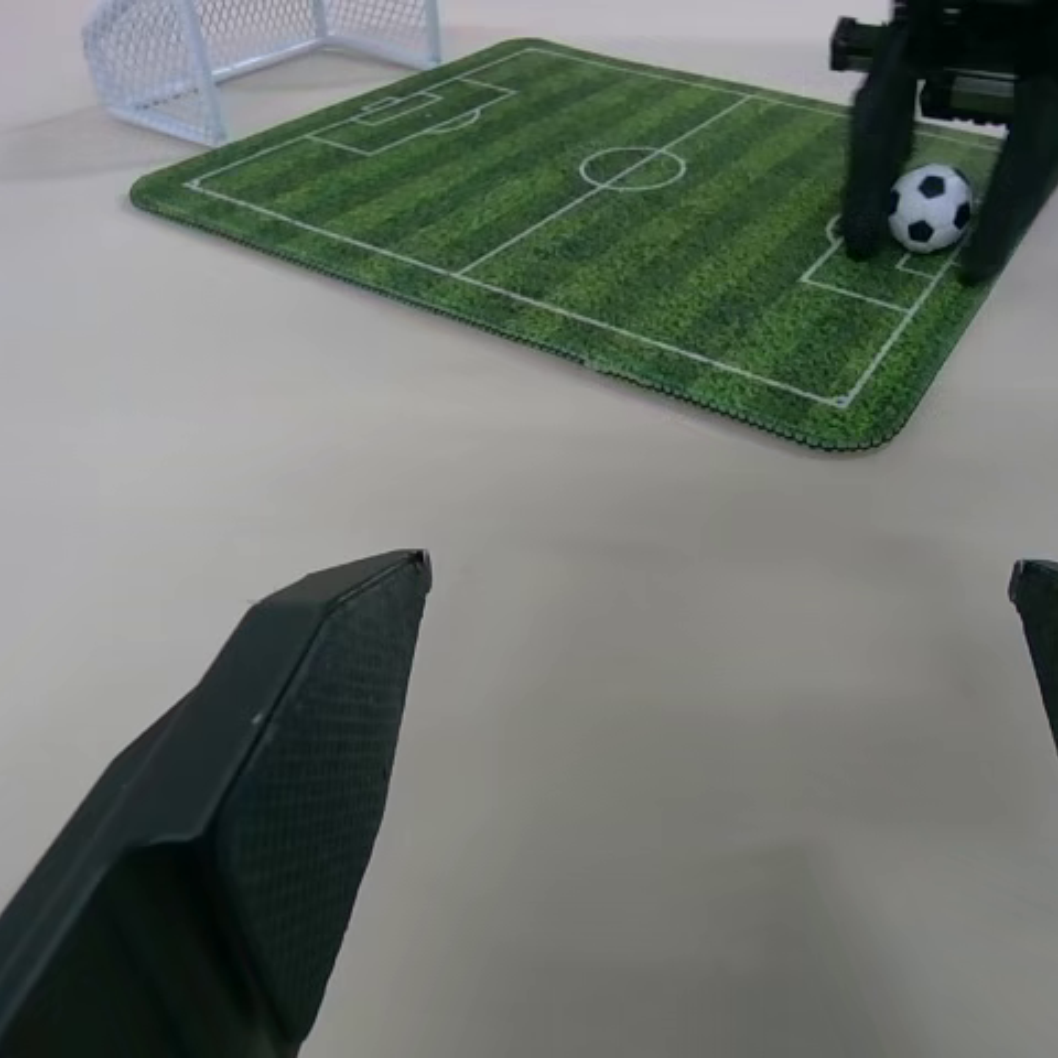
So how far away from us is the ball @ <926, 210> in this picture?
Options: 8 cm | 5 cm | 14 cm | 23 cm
23 cm
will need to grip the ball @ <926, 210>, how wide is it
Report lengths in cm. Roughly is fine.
2 cm.
